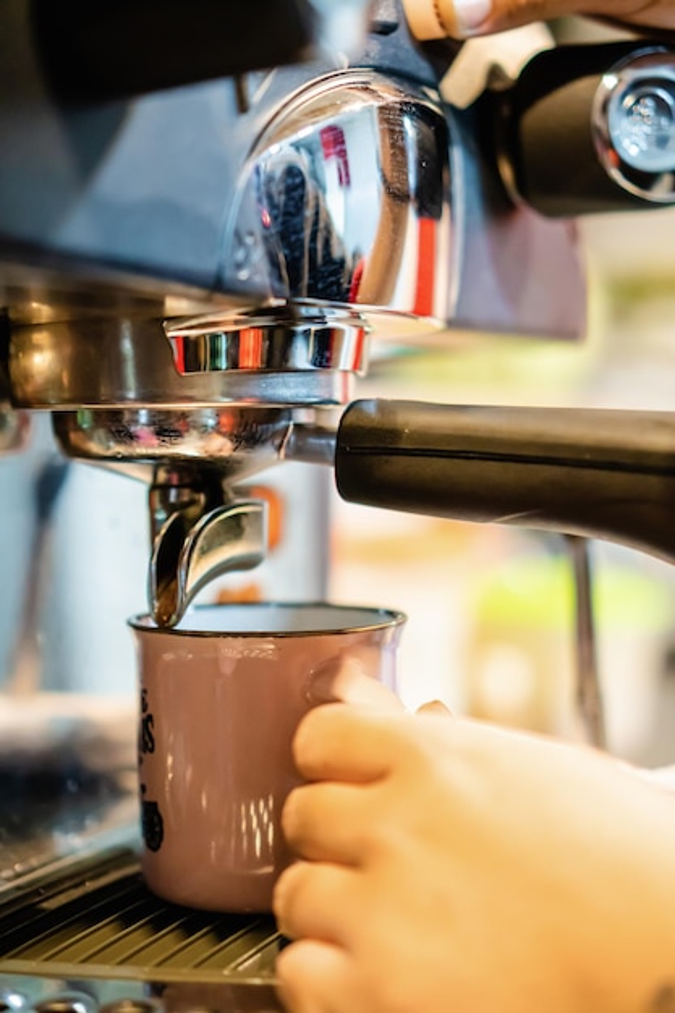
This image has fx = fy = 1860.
the pink ceramic mug located at (x=233, y=737) or the steam wand located at (x=586, y=646) nearer to camera
(a) the steam wand
(b) the pink ceramic mug
Answer: (b) the pink ceramic mug
